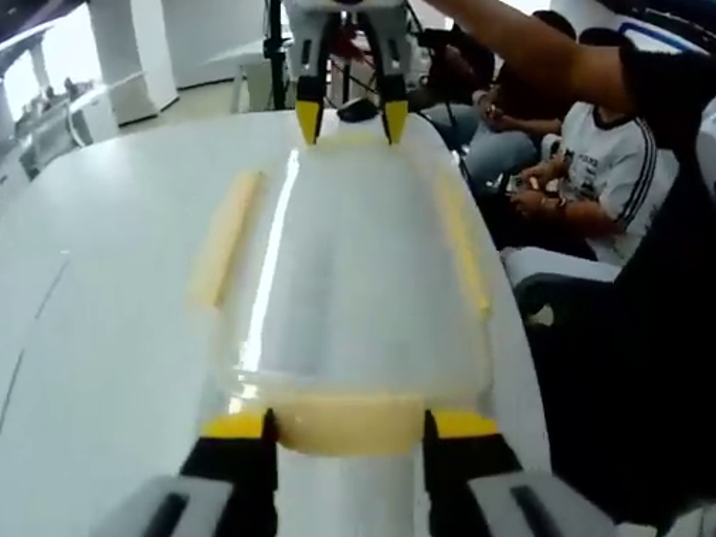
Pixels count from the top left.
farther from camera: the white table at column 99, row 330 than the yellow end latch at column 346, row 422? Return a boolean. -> true
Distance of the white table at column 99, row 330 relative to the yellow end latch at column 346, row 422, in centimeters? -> 28.7 cm
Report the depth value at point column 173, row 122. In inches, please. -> 103.3 in
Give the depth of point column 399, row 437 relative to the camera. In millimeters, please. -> 103 mm
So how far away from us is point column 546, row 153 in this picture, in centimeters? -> 94.6 cm
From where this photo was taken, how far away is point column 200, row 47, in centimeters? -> 315.5 cm
